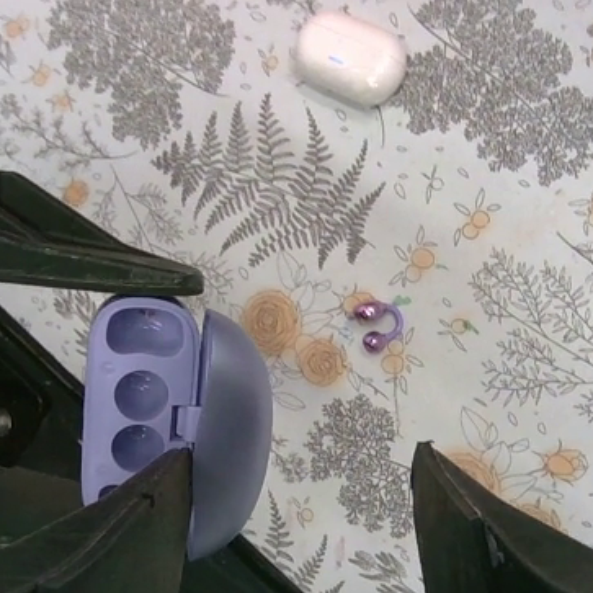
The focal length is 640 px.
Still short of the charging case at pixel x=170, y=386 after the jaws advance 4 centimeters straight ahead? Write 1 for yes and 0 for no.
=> 0
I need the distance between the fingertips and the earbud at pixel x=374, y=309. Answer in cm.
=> 21.9
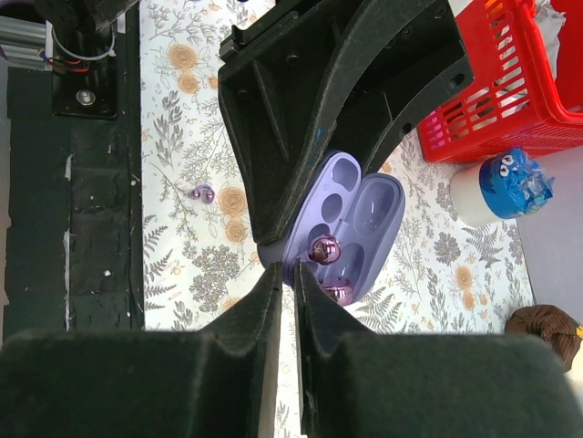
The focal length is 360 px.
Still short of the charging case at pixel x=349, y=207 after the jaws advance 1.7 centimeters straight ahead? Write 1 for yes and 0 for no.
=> 1
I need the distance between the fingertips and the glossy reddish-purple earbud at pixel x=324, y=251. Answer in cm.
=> 1.7
